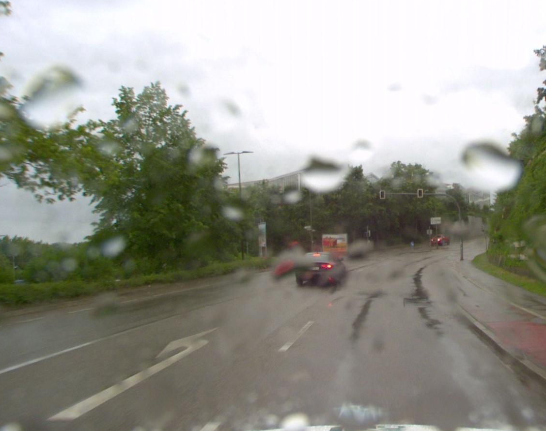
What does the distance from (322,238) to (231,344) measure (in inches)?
2417

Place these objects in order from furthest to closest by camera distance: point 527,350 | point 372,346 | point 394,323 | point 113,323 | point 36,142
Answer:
point 36,142 > point 113,323 > point 394,323 > point 372,346 > point 527,350

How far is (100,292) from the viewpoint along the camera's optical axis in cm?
1730

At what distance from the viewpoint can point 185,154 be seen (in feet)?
77.2

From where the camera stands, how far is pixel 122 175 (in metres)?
22.0

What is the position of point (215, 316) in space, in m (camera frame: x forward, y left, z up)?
(11.01, 1.21, -2.30)

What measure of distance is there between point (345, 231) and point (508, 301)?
66.8 meters

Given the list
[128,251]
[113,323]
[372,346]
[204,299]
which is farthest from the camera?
[128,251]

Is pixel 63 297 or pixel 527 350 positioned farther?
pixel 63 297

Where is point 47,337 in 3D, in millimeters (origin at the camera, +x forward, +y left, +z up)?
(9421, 3996, -2245)

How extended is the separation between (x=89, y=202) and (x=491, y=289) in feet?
58.9

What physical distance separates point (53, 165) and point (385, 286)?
11808 millimetres

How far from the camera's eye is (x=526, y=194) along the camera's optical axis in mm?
19375

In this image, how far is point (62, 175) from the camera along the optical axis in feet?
47.7

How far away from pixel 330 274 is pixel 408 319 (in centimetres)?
956

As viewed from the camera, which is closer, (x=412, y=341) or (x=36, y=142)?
(x=412, y=341)

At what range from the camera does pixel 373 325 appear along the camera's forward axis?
913 centimetres

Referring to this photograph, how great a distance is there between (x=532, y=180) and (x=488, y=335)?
15.3 meters

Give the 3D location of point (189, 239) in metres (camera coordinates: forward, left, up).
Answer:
(23.01, 3.65, -1.16)

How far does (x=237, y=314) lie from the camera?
37.3ft

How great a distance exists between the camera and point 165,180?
24633 mm

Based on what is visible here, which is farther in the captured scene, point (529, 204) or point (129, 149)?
point (129, 149)

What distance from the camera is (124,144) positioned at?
24.6m
